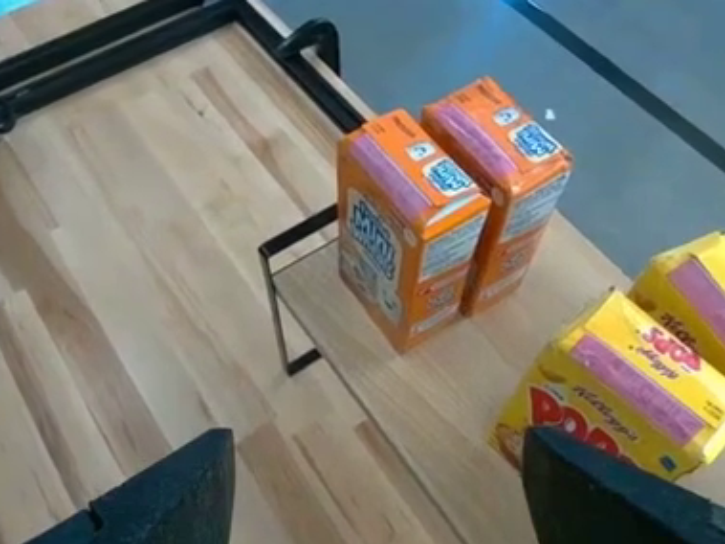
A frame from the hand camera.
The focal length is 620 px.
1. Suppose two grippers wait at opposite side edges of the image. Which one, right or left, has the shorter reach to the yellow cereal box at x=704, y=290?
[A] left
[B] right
B
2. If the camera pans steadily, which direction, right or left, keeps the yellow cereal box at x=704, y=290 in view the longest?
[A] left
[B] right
B
